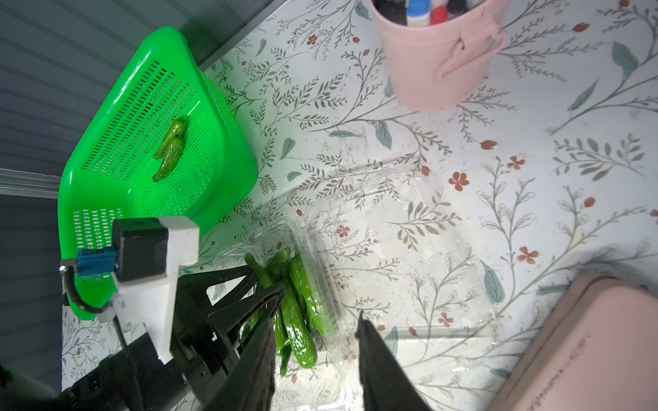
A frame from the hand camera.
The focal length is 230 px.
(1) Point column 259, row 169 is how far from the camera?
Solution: Point column 259, row 169 sits about 344 mm away.
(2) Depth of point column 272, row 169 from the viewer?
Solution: That's 332 mm.
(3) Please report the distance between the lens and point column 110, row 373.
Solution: 162 mm, roughly.
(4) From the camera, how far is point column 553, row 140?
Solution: Maybe 200 mm.
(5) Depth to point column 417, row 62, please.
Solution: About 181 mm from the camera.
